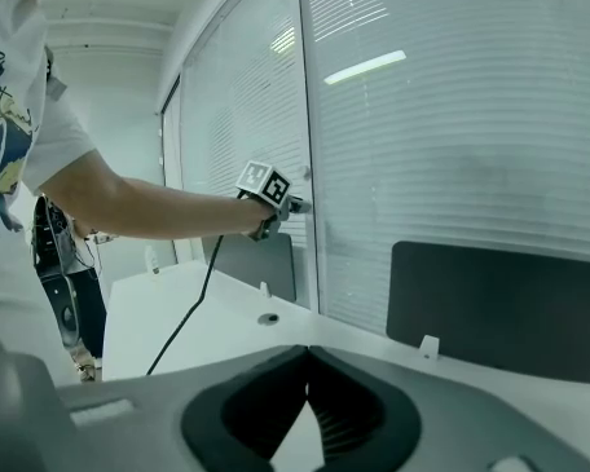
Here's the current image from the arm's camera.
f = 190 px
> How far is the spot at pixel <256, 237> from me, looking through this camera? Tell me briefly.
In this image, the depth of the spot at pixel <256, 237> is roughly 16.7 in.
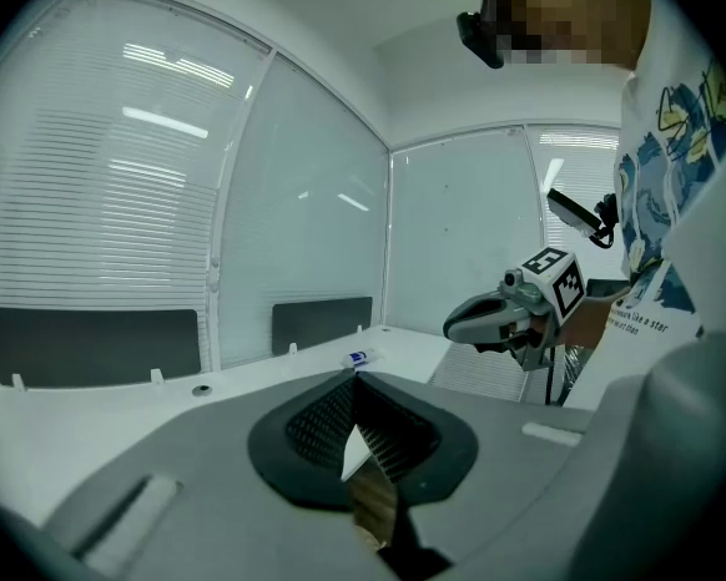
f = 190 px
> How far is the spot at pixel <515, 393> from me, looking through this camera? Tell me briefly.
In this image, the depth of the spot at pixel <515, 393> is roughly 39.7 in.
